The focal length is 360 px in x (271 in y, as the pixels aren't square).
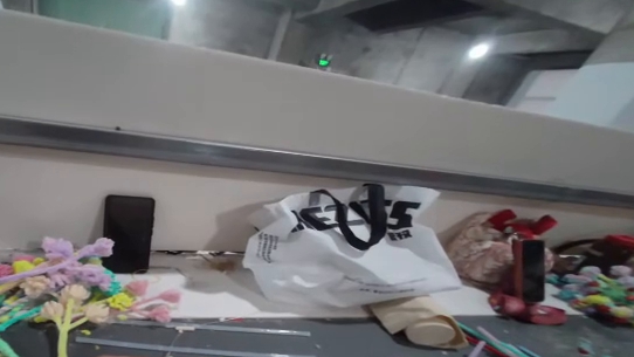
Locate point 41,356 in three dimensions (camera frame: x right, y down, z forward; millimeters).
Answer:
(-280, 240, 276)

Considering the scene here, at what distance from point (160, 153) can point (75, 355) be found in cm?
36.6

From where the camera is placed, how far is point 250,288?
0.577 metres

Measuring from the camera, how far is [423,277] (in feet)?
2.055

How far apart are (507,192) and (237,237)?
0.543 metres

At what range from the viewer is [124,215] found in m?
0.520

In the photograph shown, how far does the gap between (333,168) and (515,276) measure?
0.502 m

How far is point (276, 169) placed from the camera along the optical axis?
1.985ft

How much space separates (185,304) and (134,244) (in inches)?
6.26

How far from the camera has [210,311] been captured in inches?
18.43

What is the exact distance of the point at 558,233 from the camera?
3.990 feet

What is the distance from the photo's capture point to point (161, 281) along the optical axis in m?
0.512

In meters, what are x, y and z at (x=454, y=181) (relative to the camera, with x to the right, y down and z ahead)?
(0.230, 0.019, 0.802)

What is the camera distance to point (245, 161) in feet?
1.890

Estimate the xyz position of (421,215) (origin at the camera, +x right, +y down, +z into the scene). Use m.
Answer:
(0.159, 0.084, 0.678)

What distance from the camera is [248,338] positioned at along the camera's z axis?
17.02 inches

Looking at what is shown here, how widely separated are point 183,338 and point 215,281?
7.26 inches
